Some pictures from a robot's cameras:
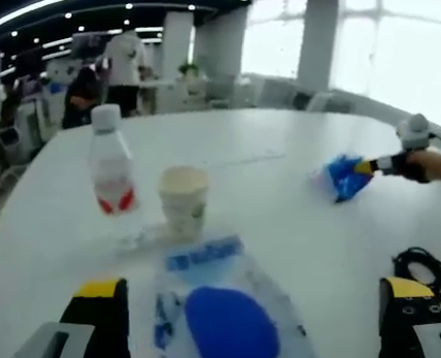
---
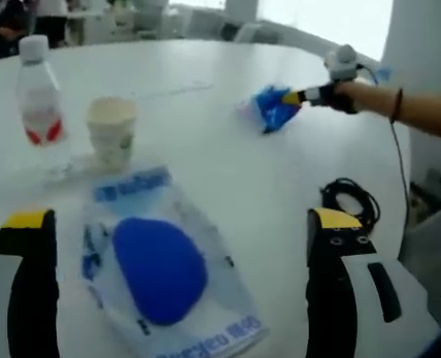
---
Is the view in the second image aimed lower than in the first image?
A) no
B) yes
B
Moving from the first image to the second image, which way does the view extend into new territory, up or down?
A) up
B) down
B
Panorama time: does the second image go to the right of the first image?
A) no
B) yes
B
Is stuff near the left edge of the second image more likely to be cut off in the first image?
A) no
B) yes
A
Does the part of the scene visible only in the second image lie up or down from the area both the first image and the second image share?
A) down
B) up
A
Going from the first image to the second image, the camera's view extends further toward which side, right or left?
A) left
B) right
B
